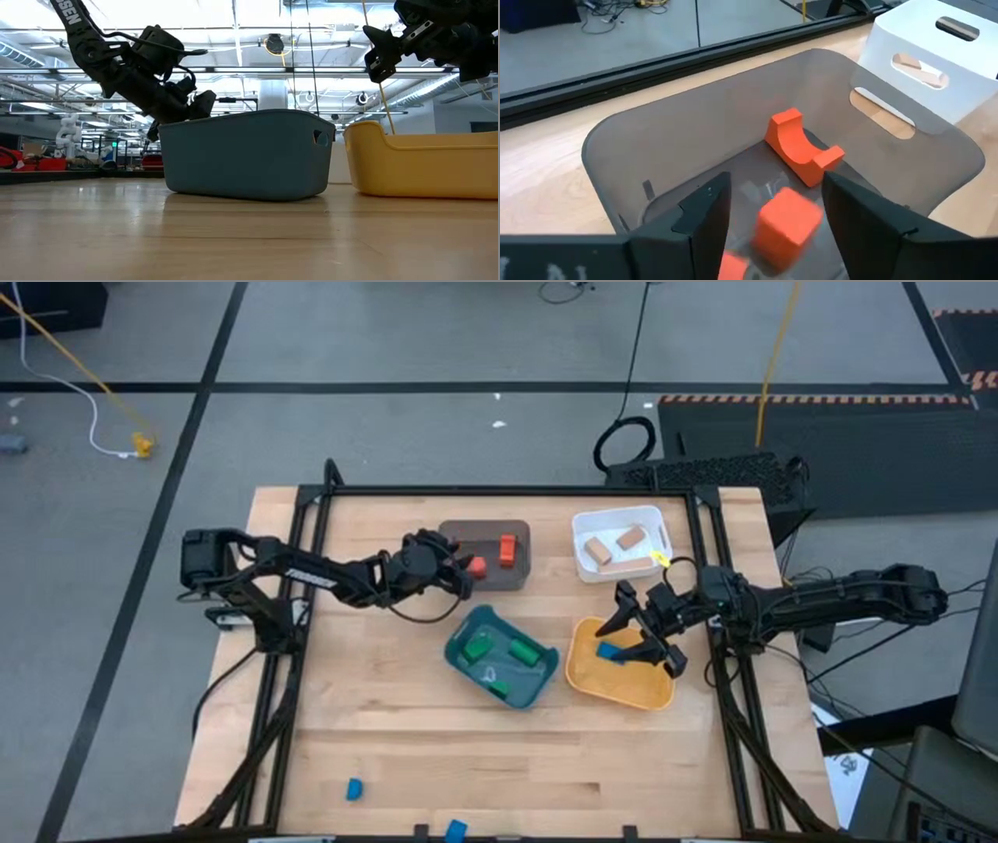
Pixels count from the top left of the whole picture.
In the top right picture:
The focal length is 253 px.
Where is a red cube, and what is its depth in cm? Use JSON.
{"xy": [787, 222], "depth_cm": 14.8}
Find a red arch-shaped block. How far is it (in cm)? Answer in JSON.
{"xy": [799, 146], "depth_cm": 21.5}
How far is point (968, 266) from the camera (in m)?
0.042
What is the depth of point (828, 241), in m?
0.183
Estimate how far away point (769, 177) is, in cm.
21.0
